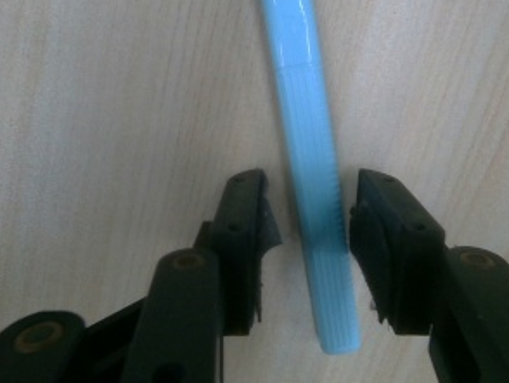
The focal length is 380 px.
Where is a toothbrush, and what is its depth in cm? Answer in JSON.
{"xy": [328, 295], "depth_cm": 11.9}
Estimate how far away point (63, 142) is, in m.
0.107
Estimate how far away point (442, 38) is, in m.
0.106
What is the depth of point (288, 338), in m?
0.127
